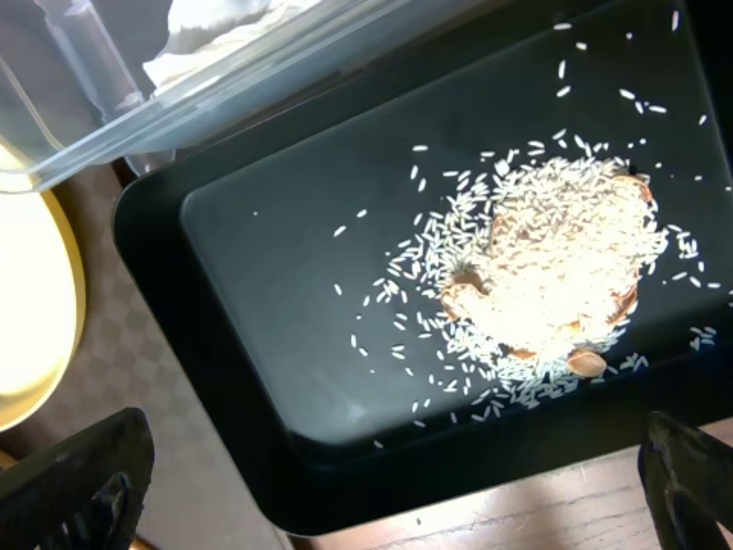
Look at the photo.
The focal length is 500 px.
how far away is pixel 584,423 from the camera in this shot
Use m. approx. 0.235 metres
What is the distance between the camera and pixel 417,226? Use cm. approx. 23.8 centimetres
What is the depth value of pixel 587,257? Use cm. approx. 22.4 centimetres
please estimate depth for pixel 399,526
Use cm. approx. 28.6 centimetres
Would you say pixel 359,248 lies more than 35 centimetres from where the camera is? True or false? false
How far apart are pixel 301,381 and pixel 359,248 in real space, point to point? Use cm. approx. 8.1 centimetres
